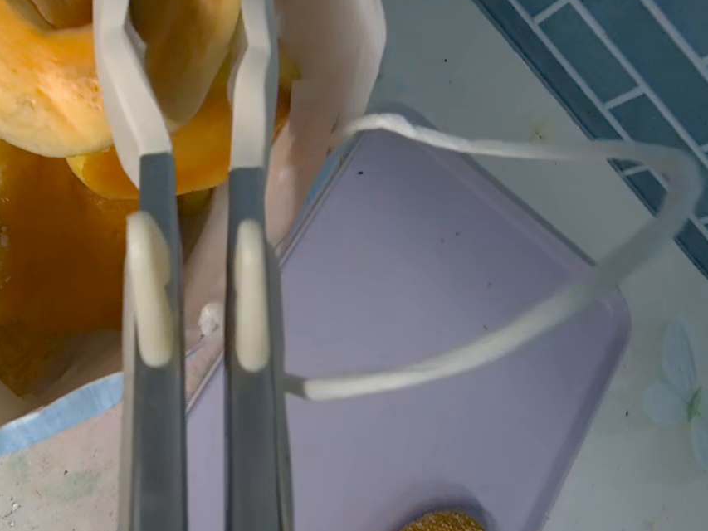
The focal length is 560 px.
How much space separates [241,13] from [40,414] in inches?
3.92

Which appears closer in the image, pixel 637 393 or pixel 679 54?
pixel 679 54

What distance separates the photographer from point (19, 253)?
0.209 meters

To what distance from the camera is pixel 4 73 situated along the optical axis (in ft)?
0.419

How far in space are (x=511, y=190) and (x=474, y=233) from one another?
0.049m

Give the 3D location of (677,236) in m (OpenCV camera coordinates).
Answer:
(0.275, -0.025, 0.604)

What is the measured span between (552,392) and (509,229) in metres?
0.126

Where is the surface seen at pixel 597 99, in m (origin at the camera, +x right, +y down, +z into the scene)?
(0.194, -0.133, 0.550)

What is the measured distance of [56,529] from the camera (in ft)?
1.106

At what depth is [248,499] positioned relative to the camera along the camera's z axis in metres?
0.074

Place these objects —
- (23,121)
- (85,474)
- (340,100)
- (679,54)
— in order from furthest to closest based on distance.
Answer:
(679,54) > (85,474) > (340,100) > (23,121)

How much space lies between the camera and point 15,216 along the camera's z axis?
20.4 centimetres

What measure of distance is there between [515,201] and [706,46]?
150mm

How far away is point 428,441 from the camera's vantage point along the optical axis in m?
0.457

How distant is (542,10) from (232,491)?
527 mm

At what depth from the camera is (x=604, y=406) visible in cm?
53.3

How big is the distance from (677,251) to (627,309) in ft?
0.239

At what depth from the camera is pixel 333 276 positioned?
44.0 centimetres

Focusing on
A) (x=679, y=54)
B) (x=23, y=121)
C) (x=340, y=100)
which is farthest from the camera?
(x=679, y=54)

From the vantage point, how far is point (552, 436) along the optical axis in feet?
1.656

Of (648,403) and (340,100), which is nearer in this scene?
(340,100)

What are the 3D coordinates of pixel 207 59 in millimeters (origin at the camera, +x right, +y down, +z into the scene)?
(-38, -51, 143)
